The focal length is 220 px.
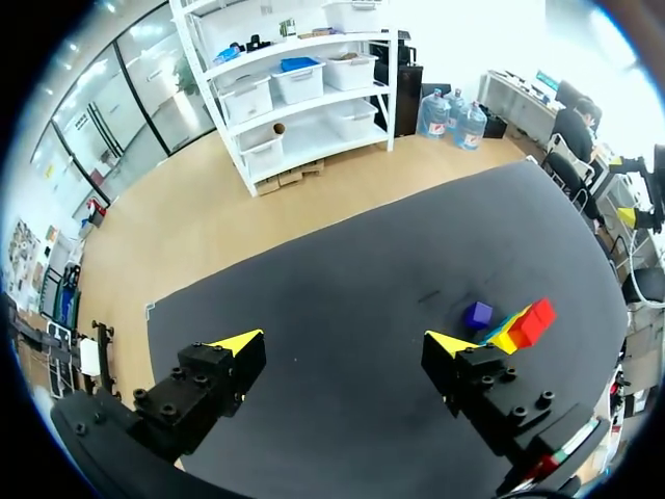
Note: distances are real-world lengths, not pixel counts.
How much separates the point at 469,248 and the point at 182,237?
170.8 cm

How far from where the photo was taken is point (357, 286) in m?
0.329

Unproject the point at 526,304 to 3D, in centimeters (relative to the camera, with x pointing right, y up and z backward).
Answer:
(32.8, -8.9, -28.1)

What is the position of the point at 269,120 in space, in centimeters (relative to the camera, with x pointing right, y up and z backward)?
(-41.2, 75.7, -102.0)

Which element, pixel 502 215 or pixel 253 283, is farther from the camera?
pixel 502 215

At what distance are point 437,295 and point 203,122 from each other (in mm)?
3084

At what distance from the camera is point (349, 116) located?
1228 mm

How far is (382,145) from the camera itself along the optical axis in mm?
1587

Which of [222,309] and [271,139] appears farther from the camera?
[271,139]

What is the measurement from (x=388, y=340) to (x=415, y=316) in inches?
2.10

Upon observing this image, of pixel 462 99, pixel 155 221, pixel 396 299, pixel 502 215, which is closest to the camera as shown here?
pixel 396 299

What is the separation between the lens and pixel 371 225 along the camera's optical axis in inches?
14.96

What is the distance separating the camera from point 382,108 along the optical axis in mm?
1318

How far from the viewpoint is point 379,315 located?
1.000ft

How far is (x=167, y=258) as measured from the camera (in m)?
1.221

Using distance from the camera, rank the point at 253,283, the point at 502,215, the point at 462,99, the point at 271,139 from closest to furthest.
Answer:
the point at 253,283
the point at 502,215
the point at 271,139
the point at 462,99

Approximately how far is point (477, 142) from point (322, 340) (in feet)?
6.498

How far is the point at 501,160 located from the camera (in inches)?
58.32

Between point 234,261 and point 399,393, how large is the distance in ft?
3.873

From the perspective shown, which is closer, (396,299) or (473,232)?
(396,299)

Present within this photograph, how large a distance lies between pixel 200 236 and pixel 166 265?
346mm

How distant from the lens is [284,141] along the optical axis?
1.452 m

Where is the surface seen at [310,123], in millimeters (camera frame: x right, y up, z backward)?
(-264, 1067, -1544)
